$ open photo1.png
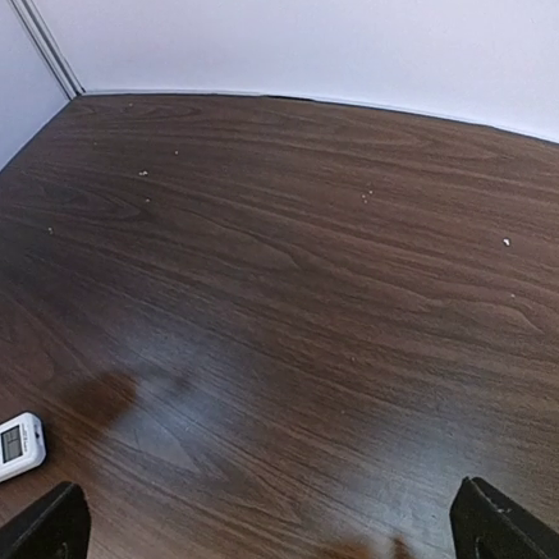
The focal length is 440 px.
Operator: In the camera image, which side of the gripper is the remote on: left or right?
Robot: left
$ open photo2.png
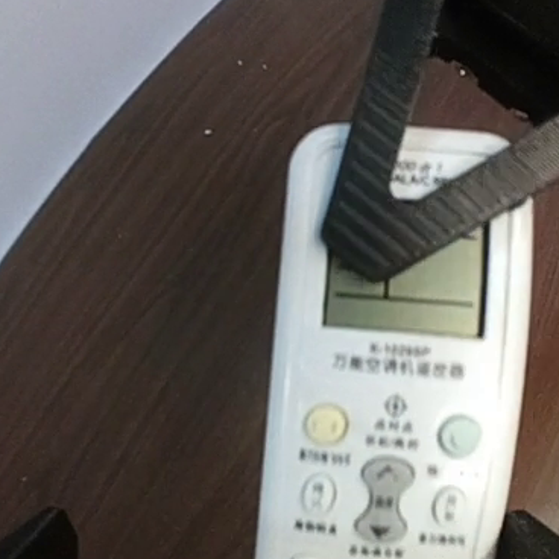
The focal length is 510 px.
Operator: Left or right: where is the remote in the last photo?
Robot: right
